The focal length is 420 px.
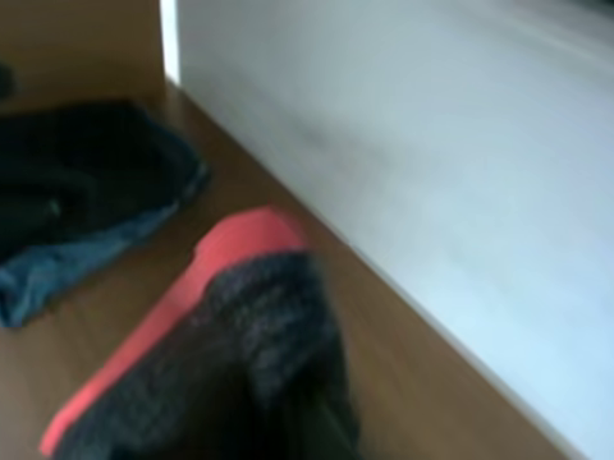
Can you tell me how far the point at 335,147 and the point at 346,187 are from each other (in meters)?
0.060

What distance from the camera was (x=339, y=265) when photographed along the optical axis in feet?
2.100

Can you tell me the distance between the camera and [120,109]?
57.8 centimetres

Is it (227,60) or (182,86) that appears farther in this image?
(182,86)

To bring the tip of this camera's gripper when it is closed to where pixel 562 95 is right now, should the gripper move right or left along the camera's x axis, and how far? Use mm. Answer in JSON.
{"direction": "right", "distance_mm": 225}

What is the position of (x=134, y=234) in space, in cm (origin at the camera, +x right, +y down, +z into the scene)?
(-24.7, 0.7, 57.4)

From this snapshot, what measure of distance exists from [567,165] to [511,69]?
3.93 inches

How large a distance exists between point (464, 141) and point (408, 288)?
0.790 ft

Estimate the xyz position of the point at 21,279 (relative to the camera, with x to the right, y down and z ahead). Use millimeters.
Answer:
(-355, 62, 480)

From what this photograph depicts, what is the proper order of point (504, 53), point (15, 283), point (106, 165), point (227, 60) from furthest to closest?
point (227, 60)
point (106, 165)
point (15, 283)
point (504, 53)

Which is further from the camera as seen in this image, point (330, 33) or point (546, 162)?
point (330, 33)

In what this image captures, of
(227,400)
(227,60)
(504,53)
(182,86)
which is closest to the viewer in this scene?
(227,400)

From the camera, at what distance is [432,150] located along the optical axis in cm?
48.7

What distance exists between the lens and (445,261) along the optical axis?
21.37 inches

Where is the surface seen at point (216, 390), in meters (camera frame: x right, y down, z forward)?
(-0.016, 0.029, 0.074)

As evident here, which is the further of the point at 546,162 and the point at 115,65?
the point at 115,65

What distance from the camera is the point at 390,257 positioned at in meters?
0.615

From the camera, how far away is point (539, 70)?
377mm

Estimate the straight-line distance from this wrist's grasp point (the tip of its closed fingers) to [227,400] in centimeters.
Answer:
2.3

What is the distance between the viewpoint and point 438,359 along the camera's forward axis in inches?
22.42

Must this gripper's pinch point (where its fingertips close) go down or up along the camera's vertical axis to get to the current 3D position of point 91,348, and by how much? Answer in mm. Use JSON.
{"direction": "down", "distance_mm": 111}

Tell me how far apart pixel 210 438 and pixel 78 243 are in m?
0.540

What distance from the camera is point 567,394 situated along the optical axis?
0.499 meters

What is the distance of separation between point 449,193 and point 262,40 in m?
0.352

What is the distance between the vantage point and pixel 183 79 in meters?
0.836

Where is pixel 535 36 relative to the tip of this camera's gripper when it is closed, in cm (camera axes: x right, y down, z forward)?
(20.2, -19.8, 27.5)

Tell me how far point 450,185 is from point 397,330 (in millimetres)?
215
